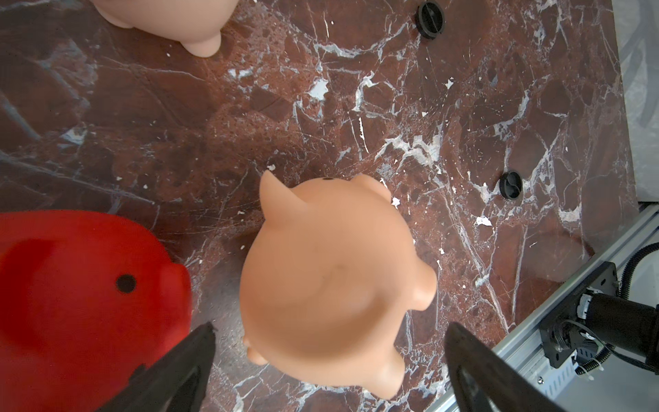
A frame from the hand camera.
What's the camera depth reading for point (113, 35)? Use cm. 15.3 centimetres.
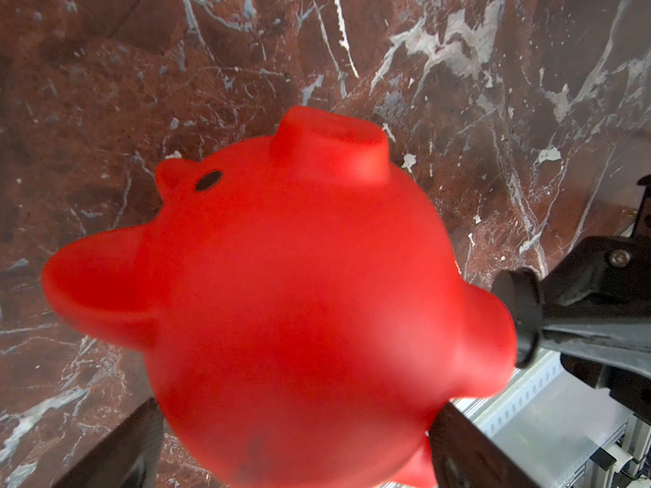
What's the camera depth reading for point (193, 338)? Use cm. 6.5 centimetres.
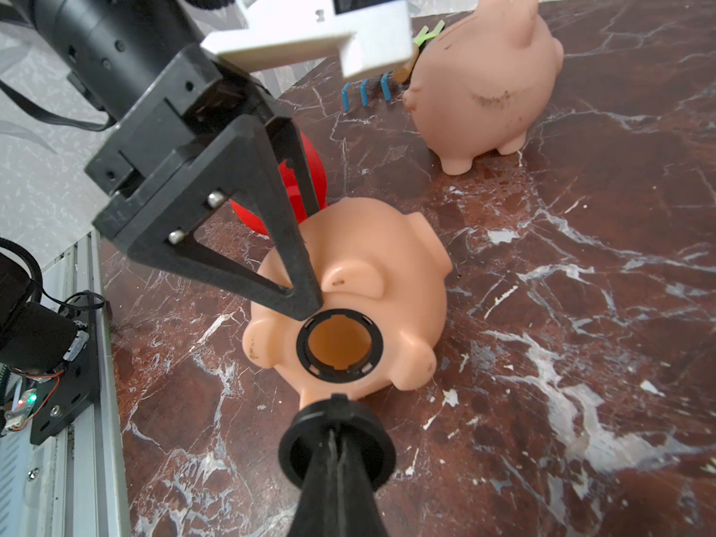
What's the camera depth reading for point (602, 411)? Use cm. 16.6 centimetres.
